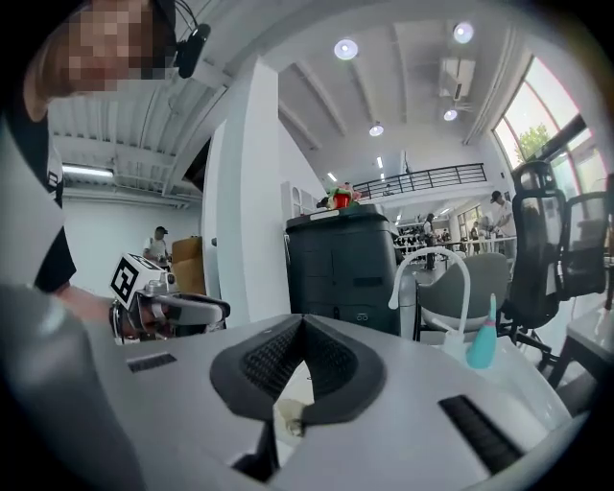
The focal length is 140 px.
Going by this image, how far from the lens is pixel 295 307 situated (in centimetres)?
74.8

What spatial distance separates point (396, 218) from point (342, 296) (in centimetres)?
634.4

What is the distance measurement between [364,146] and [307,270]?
6244 mm

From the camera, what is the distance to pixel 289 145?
264.0 cm

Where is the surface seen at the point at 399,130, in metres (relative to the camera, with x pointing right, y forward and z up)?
(3.514, 4.027, 4.199)

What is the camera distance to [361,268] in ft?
1.97

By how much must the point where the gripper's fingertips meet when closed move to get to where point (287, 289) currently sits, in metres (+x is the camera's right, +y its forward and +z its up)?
(-0.083, 0.582, -0.174)

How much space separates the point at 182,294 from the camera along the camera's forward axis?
192mm

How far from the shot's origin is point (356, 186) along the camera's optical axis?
5939 mm

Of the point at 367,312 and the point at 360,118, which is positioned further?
the point at 360,118

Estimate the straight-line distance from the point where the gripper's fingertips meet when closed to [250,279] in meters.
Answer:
0.47

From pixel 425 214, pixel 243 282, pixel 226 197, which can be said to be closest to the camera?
pixel 243 282

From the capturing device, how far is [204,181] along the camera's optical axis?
1.36 meters

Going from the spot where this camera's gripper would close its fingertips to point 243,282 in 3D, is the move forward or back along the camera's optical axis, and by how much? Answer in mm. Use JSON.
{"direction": "forward", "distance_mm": 392}

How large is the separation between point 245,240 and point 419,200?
6386mm

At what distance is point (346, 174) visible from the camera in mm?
5939

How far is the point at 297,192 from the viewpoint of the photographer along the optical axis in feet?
7.48

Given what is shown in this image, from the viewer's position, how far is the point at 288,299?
26.91 inches

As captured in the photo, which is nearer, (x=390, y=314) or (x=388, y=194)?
(x=390, y=314)

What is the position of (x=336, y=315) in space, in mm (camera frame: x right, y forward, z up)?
(145, 634, -346)

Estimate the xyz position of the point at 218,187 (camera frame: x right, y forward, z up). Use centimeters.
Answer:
(-42.2, 61.3, 26.9)

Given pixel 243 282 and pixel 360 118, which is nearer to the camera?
pixel 243 282

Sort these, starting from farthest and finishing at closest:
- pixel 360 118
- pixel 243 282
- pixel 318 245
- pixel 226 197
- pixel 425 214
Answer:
1. pixel 425 214
2. pixel 360 118
3. pixel 318 245
4. pixel 226 197
5. pixel 243 282

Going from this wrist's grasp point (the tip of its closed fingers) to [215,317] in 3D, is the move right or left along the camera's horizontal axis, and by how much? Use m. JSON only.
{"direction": "left", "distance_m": 0.120}

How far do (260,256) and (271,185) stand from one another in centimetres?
35.3

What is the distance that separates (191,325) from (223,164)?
2.360 feet

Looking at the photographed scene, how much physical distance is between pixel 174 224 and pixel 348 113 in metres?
6.34
